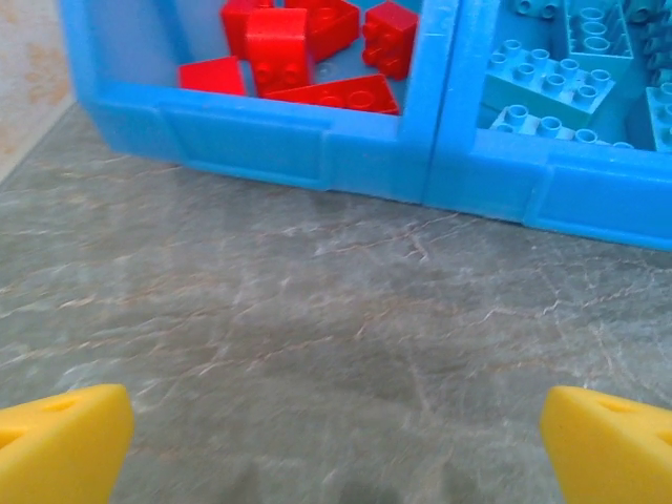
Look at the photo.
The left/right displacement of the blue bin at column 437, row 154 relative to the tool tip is 1.4 in right.
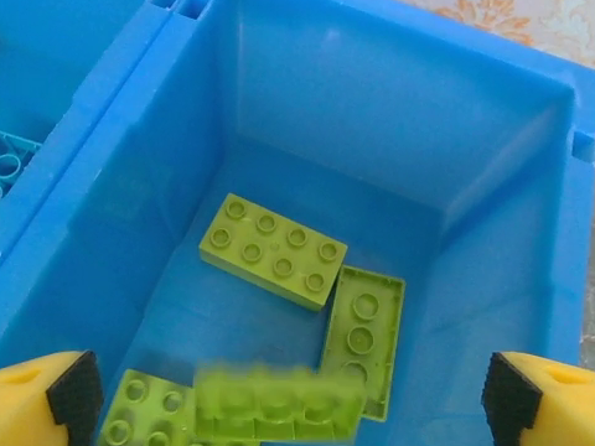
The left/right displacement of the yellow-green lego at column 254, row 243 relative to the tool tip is 0.7 in left.
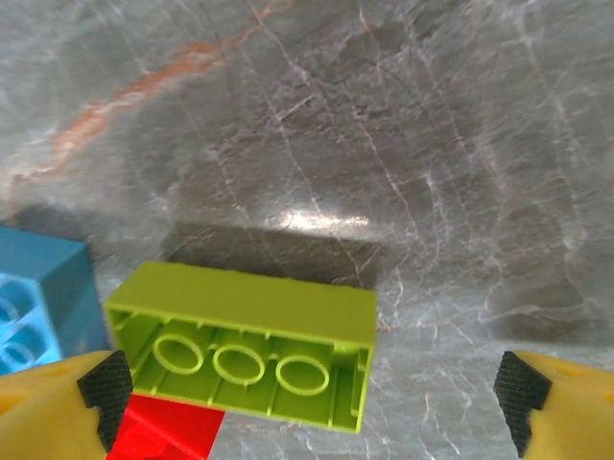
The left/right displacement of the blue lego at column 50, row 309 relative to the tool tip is 2.8 in left.
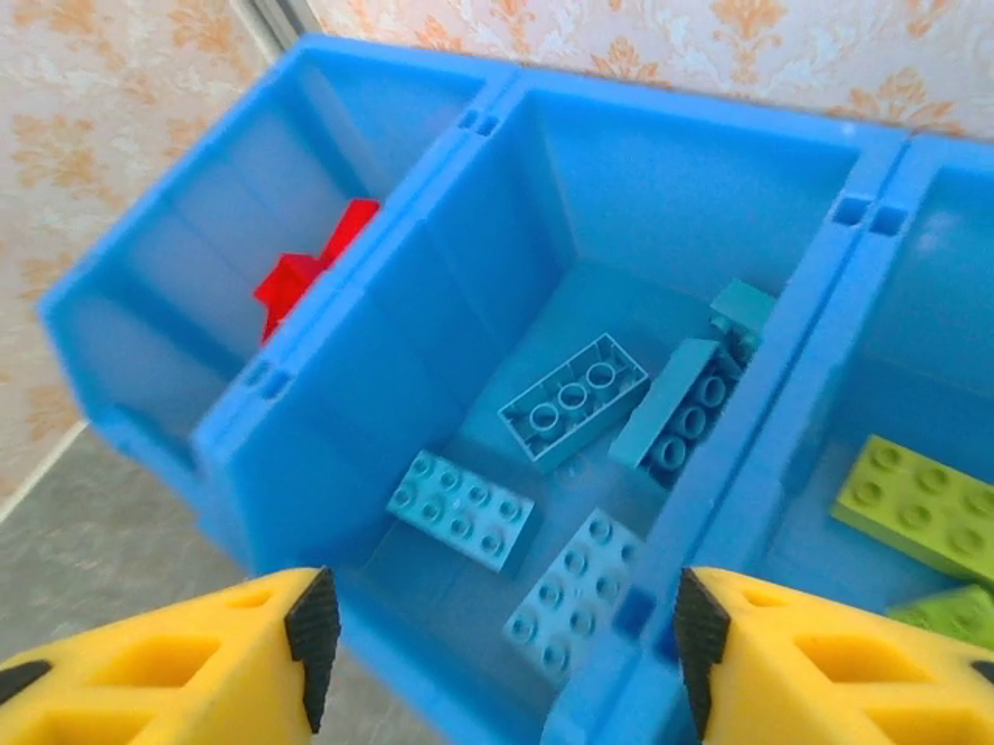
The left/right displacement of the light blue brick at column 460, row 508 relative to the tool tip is 0.8 in left.
